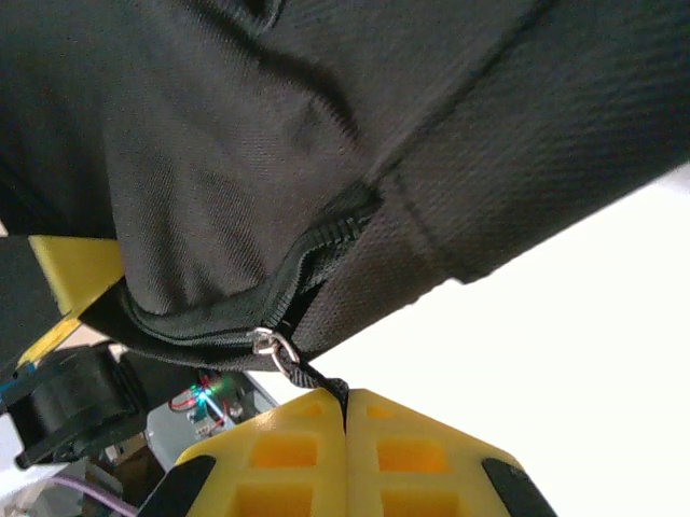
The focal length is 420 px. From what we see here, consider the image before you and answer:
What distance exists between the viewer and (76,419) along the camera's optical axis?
1.078 feet

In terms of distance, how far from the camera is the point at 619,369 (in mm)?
133

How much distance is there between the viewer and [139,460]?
2700 millimetres

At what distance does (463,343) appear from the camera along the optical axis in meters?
0.17

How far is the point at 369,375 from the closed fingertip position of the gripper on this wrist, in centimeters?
14.1

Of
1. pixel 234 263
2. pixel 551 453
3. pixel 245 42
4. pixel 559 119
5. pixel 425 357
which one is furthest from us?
pixel 425 357

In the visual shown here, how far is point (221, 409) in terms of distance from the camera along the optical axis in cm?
42.1

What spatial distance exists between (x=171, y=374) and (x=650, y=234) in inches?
15.32

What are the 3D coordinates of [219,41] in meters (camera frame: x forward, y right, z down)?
(0.111, -0.032, -0.057)

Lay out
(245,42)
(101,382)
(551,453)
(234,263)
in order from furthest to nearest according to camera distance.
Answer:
(101,382), (551,453), (234,263), (245,42)

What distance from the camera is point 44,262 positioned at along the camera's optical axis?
0.565 feet

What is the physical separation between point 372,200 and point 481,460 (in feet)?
0.18

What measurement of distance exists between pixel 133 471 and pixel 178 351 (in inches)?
121.87

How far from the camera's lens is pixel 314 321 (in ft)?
0.33

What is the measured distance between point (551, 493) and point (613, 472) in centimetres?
3.3

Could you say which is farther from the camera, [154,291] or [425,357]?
[425,357]

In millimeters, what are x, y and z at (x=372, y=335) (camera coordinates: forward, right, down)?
(217, 16, 40)

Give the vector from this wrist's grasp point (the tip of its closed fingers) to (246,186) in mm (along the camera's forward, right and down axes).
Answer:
(29, -29, -54)

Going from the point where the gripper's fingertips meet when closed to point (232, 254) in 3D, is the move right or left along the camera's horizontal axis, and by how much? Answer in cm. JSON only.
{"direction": "left", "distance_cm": 3.6}

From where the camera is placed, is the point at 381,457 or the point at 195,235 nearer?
the point at 381,457

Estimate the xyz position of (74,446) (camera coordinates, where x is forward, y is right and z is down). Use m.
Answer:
(0.332, -0.212, 0.151)

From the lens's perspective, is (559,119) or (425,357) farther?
(425,357)

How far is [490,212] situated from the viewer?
0.08 m

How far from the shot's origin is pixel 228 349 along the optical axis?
141 mm

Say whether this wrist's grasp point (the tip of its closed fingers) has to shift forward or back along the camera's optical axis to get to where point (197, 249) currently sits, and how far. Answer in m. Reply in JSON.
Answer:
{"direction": "forward", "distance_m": 0.048}

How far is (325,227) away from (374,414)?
4.2 centimetres

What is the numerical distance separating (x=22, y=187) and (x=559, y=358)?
0.24 meters
